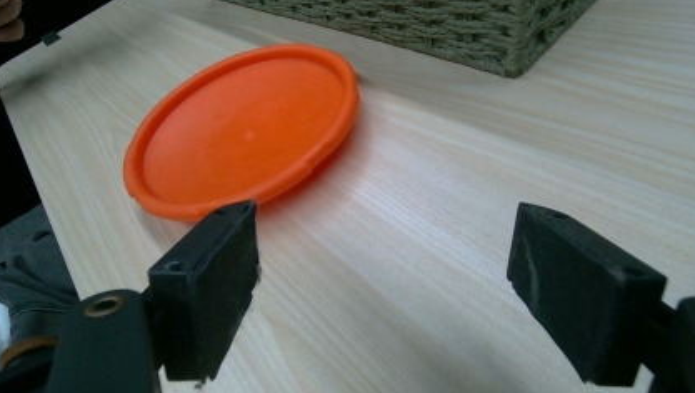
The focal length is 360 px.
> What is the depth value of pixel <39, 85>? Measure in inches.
16.5 in
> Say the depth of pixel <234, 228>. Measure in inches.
3.2 in
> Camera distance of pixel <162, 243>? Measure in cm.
20.8 cm
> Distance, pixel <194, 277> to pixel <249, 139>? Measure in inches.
6.9 in
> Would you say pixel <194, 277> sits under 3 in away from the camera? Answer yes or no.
yes
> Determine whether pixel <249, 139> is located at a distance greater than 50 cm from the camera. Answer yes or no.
no
